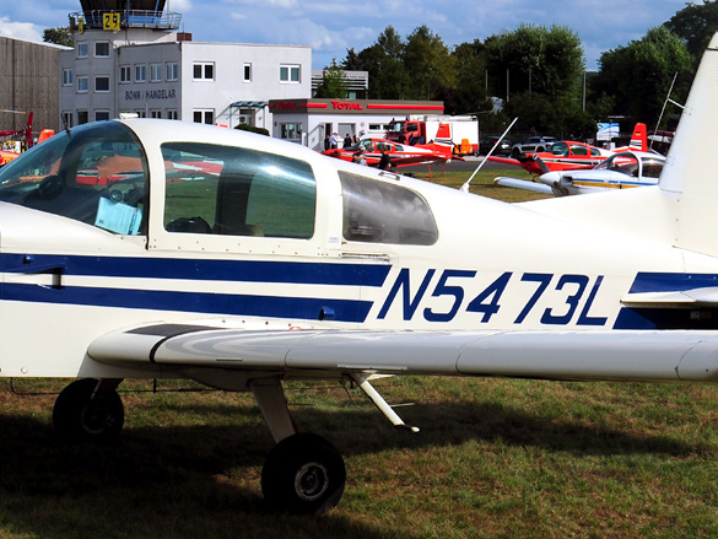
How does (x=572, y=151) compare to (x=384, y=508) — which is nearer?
(x=384, y=508)

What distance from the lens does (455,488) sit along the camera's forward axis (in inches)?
259

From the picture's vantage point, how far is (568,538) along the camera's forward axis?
5.69m

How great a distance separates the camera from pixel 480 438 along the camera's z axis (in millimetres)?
7771

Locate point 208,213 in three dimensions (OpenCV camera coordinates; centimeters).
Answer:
(-83, -31, 614)

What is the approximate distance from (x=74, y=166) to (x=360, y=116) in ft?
193

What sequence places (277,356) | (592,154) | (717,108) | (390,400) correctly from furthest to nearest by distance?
(592,154), (390,400), (717,108), (277,356)

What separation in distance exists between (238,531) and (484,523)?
1304mm

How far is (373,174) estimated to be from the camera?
6.64 meters

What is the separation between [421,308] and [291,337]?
1.24 m

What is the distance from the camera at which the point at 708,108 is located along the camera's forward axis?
755 cm

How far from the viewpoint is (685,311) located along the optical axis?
23.1 feet

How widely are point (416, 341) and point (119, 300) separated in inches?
69.3

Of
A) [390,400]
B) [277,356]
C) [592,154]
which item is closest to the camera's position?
[277,356]

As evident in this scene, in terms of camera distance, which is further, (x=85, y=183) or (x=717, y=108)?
(x=717, y=108)

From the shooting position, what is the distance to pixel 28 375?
5.82 meters

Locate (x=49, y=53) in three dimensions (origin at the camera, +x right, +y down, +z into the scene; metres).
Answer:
(-21.89, -15.28, 79.29)

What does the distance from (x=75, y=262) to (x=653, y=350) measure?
3.11 m

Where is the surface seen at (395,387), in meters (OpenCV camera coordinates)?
(0.31, 1.00, 9.48)

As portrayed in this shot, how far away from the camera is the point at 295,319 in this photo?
6298mm

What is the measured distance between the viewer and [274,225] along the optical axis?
6269 millimetres

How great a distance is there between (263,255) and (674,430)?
3.51m
